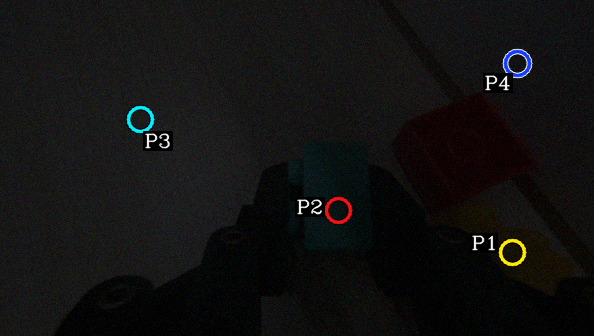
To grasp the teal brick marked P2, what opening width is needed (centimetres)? 1.9 centimetres
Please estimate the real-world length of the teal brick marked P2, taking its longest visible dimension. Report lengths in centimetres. 3.1 centimetres
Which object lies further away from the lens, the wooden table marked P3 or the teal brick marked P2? the wooden table
